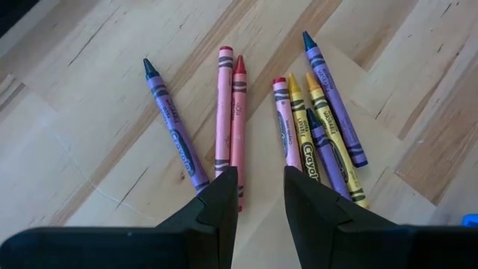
[request] Quick check: fingertips to the pink-red crayon @ (240, 78), along the approach axis, how far, in inches? A rough figure will do. Number only.
[reply] 2
[request] Is the gripper to the left of the yellow crayon @ (317, 97) in the image? Write 1 for yes and 0 for no.
[reply] 1
[request] which way to nudge the arm for the pink-red crayon @ (240, 78), left or right
[reply] left
[request] In the direction the gripper is pointing, how far off is the yellow crayon @ (317, 97), in inches? A rough figure will do. Number only.
[reply] 2
[request] From the hand camera, give the yellow crayon @ (317, 97)'s vertical offset from the gripper centerline. Answer in inches. A rough figure will do. Number only. Use signs: + is down.
[reply] -1
[request] The pink-red crayon @ (240, 78): does the gripper go up or down in its camera picture to point straight at it?
[reply] up
